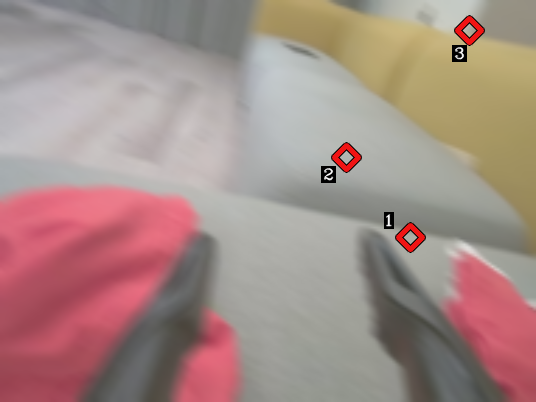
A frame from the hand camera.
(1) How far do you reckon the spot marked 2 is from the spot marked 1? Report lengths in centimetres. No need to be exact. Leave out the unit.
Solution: 29
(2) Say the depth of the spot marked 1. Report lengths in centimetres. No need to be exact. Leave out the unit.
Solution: 46
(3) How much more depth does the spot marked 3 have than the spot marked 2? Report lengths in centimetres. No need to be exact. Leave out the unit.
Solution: 102
